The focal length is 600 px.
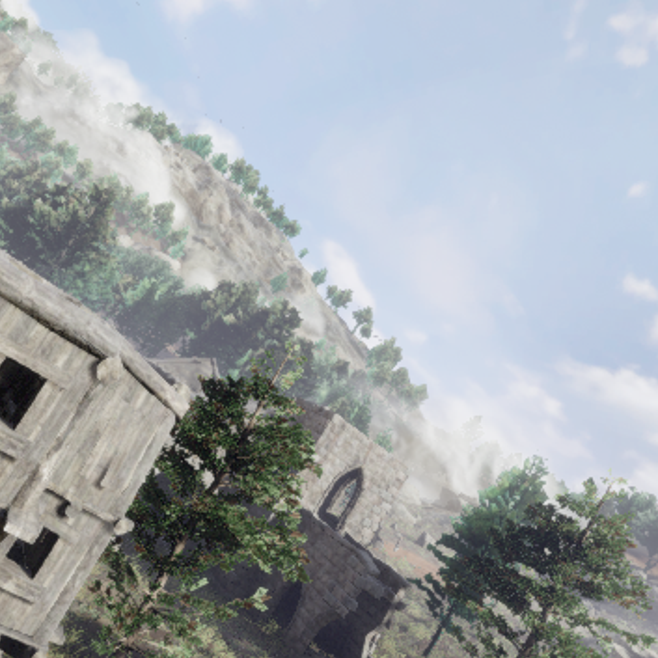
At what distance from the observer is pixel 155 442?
12.1m

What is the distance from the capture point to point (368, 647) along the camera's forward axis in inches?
1008

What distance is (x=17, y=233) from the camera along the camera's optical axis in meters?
48.7

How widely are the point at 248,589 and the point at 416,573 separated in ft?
88.3

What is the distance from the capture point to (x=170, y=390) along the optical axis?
12.2m

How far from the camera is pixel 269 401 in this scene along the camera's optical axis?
15557mm

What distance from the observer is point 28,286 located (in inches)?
338

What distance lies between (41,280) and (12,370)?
7.60 meters

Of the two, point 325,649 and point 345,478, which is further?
point 345,478

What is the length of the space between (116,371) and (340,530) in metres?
22.9

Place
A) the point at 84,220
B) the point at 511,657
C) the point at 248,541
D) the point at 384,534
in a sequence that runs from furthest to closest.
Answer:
1. the point at 384,534
2. the point at 84,220
3. the point at 511,657
4. the point at 248,541

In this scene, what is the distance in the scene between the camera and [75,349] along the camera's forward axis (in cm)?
904

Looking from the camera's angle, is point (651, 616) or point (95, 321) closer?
point (95, 321)

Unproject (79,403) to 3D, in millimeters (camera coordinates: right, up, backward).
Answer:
(-3979, -1190, -9085)

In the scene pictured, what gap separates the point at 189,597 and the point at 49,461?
25.3ft

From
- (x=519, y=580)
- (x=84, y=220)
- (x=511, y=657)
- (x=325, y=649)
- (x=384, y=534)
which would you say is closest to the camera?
(x=519, y=580)

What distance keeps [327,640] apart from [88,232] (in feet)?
120

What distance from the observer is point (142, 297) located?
70.0 metres

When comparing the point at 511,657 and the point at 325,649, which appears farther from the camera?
the point at 511,657

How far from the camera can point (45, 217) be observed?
46582 millimetres

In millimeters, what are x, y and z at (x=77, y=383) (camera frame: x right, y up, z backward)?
(-4001, -864, -9067)

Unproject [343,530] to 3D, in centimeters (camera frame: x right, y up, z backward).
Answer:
(61, -1007, -2999)

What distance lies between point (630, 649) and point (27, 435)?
51575mm
